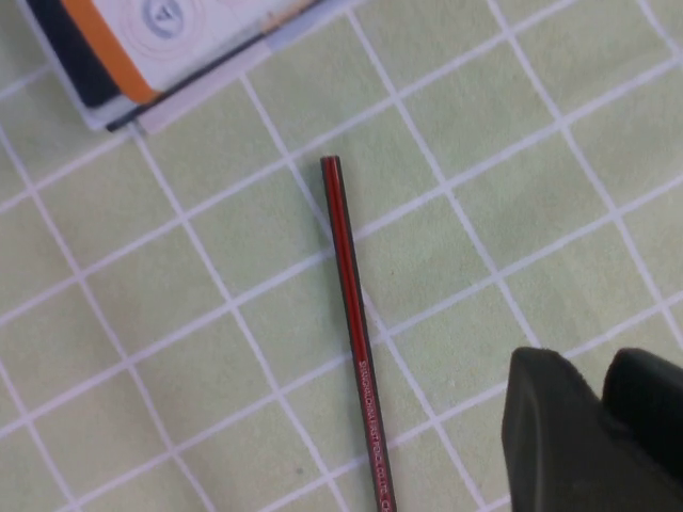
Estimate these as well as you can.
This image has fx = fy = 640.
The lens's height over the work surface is twenty-five centimetres.
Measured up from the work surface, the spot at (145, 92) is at six centimetres.
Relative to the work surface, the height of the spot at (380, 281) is zero centimetres.
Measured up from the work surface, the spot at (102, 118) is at three centimetres.
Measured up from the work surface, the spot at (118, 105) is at three centimetres.
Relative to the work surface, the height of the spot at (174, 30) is six centimetres.
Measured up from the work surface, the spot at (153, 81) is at six centimetres.
